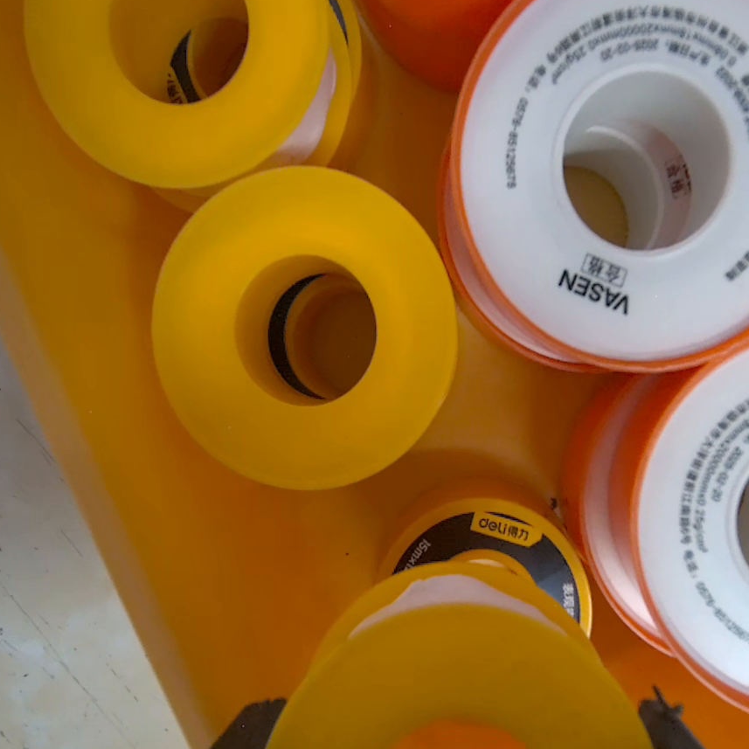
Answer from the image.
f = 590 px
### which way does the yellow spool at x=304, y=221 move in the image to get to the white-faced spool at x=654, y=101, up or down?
up

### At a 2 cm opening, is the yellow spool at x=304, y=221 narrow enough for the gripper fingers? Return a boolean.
False

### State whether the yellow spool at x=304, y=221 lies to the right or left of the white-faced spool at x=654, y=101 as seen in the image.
left

